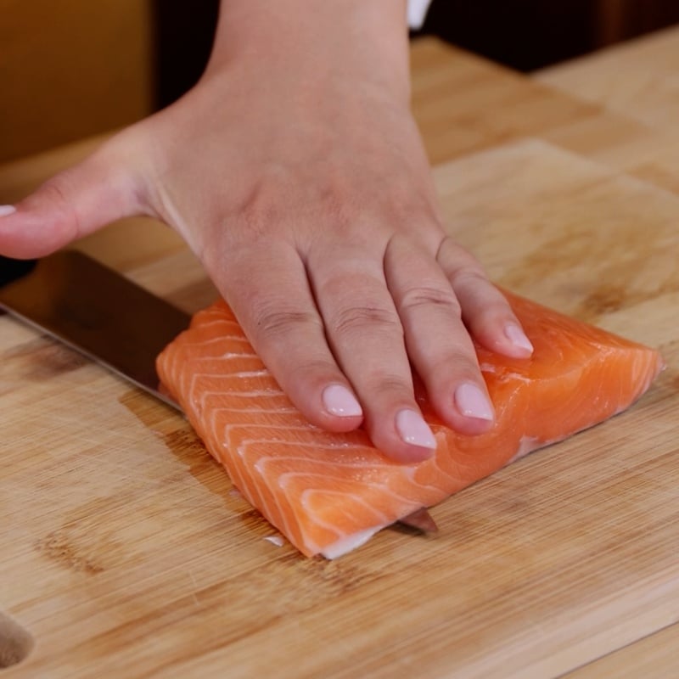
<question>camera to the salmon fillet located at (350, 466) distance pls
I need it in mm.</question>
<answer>504 millimetres</answer>
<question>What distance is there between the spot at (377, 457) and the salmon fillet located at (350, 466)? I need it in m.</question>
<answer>0.007 metres</answer>
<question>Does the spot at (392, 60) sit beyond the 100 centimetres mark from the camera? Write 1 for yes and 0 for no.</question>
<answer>0</answer>
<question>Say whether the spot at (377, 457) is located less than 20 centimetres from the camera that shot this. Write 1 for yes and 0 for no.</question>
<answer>0</answer>
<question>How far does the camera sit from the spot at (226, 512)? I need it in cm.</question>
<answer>51.5 centimetres</answer>
